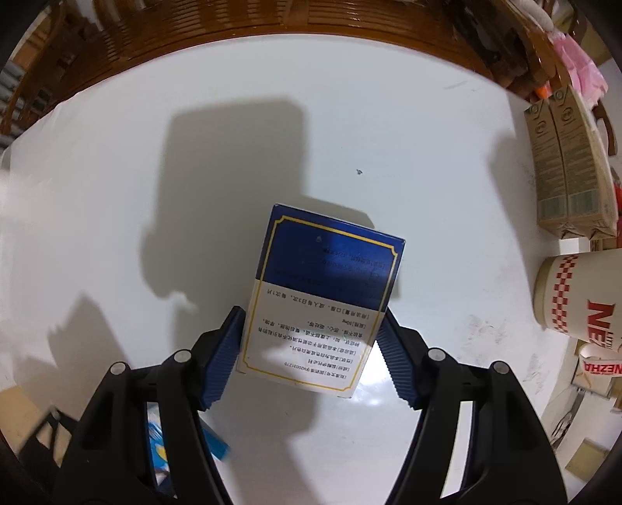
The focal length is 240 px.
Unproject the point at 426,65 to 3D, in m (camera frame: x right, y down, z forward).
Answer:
(0.109, -0.175, 0.157)

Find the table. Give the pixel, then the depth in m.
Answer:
(388,136), 0.151 m

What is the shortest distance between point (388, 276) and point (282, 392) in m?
0.111

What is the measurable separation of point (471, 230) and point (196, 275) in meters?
0.197

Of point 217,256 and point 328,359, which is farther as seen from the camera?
point 217,256

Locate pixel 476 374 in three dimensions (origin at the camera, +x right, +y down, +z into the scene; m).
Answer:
(0.062, 0.047, 0.065)

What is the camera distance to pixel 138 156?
143 mm

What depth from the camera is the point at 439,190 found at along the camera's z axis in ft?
0.496

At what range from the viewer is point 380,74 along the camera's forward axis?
0.154m

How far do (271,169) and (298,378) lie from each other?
12.3 cm

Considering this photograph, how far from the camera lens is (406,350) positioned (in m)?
0.078

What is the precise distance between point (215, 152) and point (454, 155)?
0.588 ft

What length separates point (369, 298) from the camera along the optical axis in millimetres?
97

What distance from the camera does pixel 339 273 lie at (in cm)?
9.7

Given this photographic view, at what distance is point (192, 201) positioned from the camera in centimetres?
14.4

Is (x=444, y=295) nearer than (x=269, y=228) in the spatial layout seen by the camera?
No

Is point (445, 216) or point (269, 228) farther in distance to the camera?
point (445, 216)

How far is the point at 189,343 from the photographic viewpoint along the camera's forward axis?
5.51 inches
